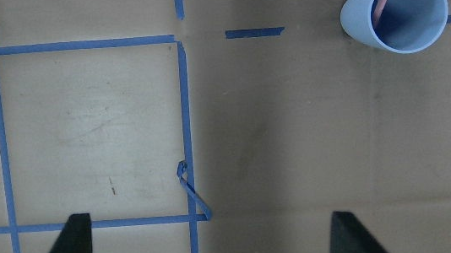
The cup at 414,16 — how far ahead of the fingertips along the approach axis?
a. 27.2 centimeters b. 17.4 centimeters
a
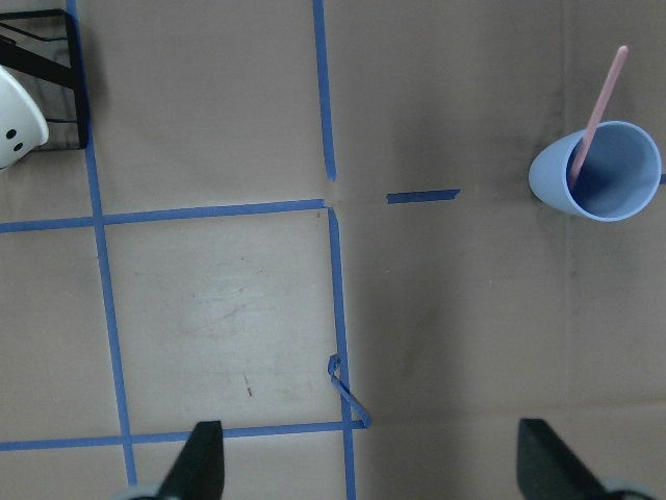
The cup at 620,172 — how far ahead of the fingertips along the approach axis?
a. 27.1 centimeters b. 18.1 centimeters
a
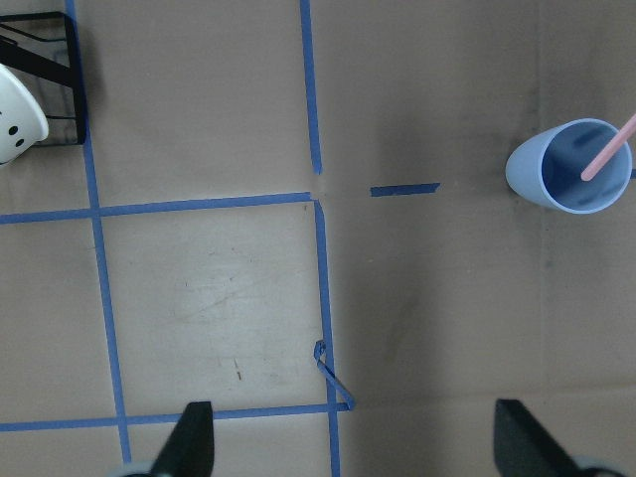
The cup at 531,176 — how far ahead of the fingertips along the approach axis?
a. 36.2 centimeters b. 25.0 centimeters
b
